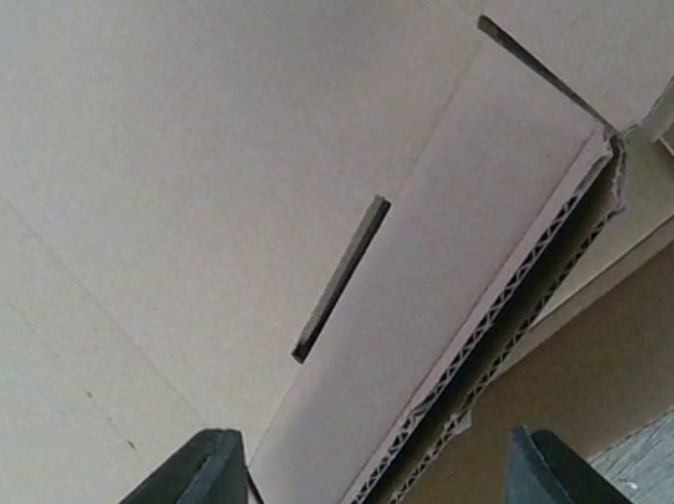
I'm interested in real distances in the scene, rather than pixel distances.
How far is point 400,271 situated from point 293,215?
34 millimetres

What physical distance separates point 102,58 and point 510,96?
0.420 ft

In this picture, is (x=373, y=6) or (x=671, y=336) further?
(x=373, y=6)

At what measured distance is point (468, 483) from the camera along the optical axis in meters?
0.14

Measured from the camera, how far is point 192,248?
0.20m

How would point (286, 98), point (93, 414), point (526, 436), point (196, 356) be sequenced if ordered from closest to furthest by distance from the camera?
point (526, 436)
point (286, 98)
point (196, 356)
point (93, 414)

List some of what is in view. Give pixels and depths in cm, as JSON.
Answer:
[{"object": "flat brown die-cut sheet", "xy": [187, 111], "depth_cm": 18.8}]

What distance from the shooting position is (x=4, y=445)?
264 millimetres

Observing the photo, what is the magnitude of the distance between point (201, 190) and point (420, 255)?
0.230ft

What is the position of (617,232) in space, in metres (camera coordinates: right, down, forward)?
(0.051, -0.004, 0.127)

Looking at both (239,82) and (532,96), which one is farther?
(239,82)

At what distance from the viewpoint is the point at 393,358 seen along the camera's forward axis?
15.5 cm

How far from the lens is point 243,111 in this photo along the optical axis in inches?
6.96

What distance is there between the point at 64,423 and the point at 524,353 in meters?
0.17

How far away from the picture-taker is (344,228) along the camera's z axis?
0.537ft

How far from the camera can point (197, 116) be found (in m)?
0.19

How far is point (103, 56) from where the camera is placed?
0.20 m

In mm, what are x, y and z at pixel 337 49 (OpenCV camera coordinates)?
(0, -46, 157)
